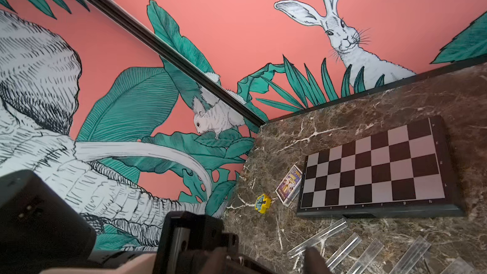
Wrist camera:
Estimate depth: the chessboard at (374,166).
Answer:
0.376 m
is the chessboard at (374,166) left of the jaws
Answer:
No
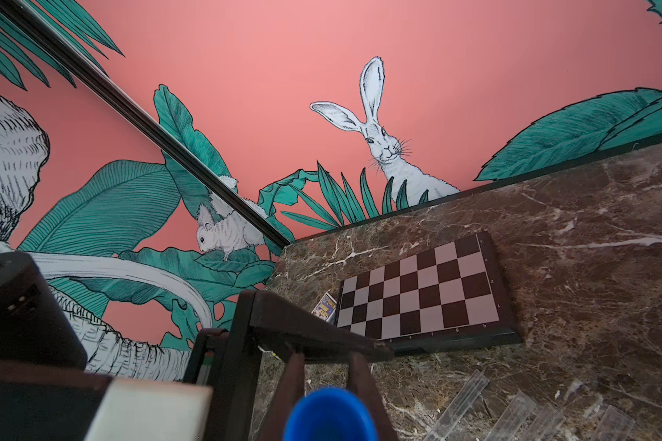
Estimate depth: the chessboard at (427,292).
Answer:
0.392 m
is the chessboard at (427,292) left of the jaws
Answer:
No
